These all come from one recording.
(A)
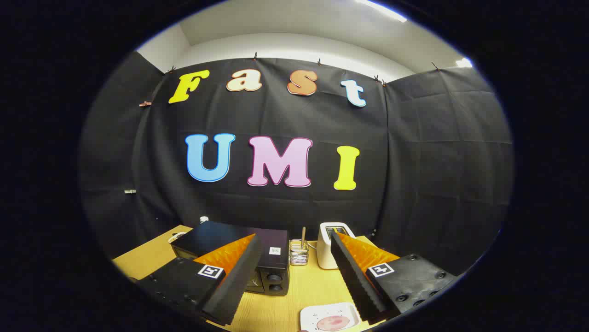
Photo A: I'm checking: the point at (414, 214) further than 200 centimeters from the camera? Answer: no
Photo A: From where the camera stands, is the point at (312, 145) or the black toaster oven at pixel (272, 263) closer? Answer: the black toaster oven at pixel (272, 263)
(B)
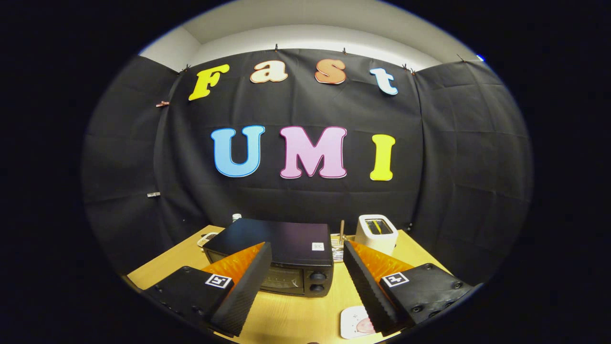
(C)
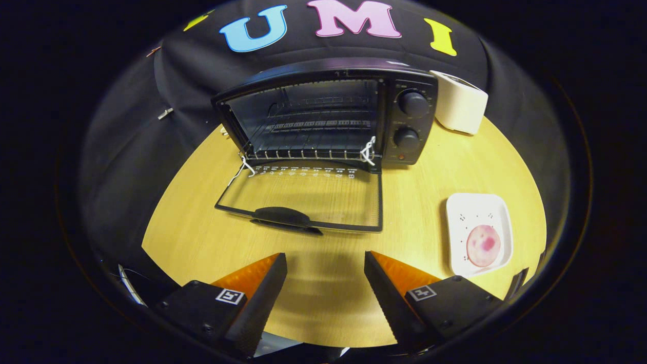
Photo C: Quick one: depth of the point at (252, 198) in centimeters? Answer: approximately 29.8 centimeters
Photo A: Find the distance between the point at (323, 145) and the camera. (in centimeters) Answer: approximately 91.2 centimeters
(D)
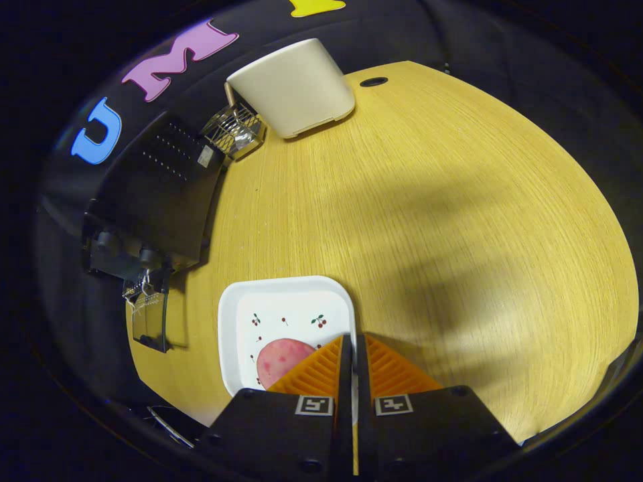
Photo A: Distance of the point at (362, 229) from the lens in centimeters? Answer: approximately 96.2 centimeters
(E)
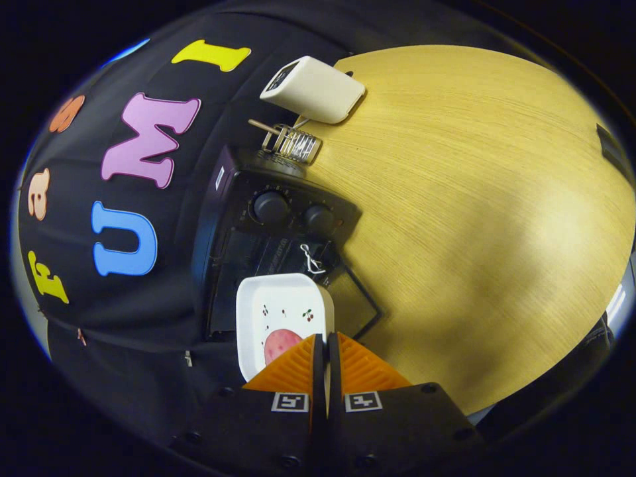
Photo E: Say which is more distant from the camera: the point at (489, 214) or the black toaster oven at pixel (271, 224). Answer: the black toaster oven at pixel (271, 224)
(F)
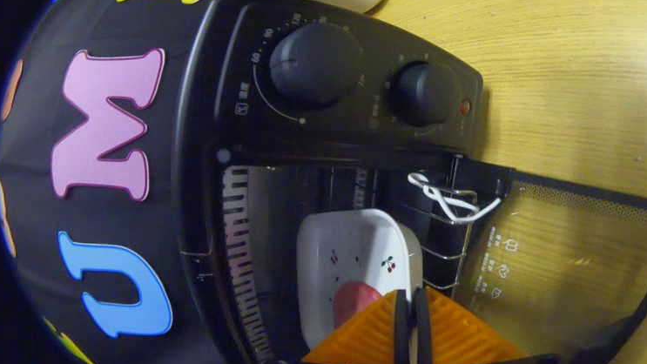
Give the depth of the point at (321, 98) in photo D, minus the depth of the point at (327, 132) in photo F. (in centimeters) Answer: 10.7 centimeters
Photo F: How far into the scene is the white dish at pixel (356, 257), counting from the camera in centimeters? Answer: approximately 19.8 centimeters
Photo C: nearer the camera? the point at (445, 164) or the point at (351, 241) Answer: the point at (351, 241)
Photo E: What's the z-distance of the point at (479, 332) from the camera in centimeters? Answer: approximately 15.9 centimeters
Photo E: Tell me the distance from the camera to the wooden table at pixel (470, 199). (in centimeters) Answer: approximately 19.3 centimeters
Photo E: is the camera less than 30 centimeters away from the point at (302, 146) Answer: no
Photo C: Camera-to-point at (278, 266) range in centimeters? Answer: approximately 11.9 centimeters
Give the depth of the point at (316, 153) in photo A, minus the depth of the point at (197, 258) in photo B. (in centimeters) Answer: 48.1 centimeters
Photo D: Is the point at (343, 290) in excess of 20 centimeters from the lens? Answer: no
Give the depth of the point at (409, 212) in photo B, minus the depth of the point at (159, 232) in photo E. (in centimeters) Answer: 26.5 centimeters
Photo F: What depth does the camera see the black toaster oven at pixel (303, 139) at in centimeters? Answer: approximately 11.6 centimeters
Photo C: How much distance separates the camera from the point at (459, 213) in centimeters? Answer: approximately 20.3 centimeters
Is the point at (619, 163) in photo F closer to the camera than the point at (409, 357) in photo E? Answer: yes
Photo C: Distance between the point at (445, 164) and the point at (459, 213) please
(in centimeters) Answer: approximately 12.9 centimeters
